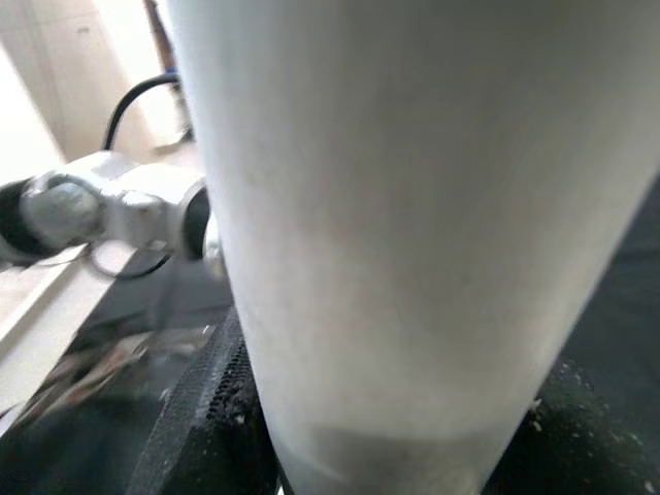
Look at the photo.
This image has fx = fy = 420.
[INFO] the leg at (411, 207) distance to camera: 4.3 cm
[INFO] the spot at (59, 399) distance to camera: 27.5 cm
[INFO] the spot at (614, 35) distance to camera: 3.5 cm
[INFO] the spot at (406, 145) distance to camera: 4.0 cm
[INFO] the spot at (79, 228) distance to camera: 28.6 cm
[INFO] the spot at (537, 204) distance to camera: 4.2 cm
